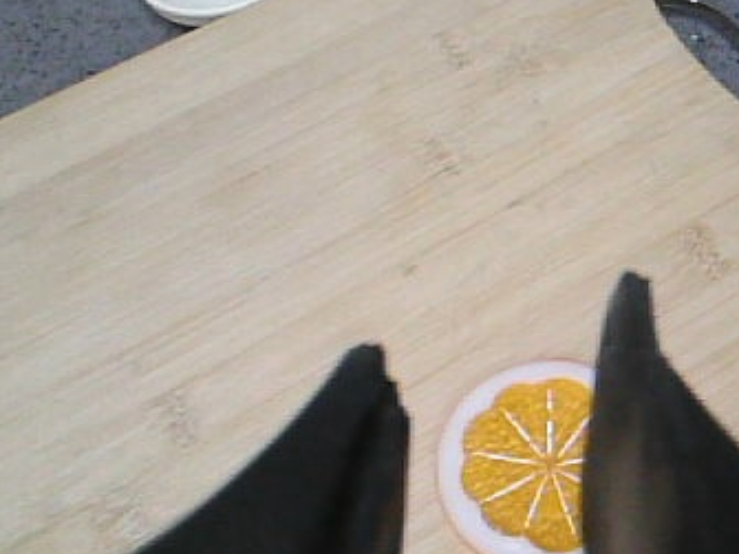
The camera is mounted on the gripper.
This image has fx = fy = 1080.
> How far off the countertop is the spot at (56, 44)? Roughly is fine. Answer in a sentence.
Relative to the countertop, the height of the spot at (56, 44) is 0 inches.
